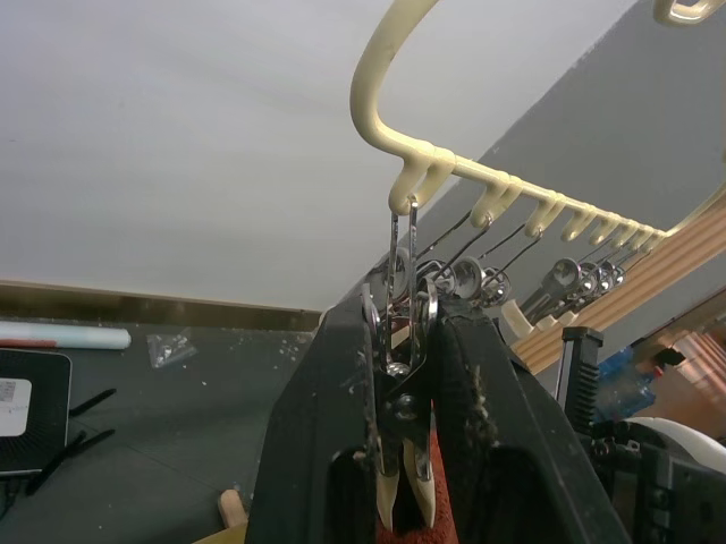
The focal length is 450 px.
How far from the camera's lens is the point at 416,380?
0.282 feet

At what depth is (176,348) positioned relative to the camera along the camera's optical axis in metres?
1.026

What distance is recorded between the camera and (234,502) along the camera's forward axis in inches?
34.85

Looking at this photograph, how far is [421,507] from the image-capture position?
3.73 inches

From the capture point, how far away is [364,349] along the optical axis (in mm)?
73

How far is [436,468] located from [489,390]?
4.0cm

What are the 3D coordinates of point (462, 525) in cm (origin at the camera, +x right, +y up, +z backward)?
(1.6, -3.9, -6.8)

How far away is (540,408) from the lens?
0.211ft

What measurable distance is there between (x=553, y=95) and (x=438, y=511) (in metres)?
1.056

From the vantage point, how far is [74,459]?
79.8cm

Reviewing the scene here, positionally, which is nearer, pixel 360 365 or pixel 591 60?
pixel 360 365

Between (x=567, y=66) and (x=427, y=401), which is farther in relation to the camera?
(x=567, y=66)

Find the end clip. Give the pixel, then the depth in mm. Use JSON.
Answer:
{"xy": [398, 329], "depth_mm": 93}

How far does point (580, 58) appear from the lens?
38.29 inches

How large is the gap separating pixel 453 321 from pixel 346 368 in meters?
0.023

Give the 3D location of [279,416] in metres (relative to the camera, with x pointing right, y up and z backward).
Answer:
(-0.012, -0.021, -0.064)

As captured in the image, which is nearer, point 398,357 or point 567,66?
point 398,357
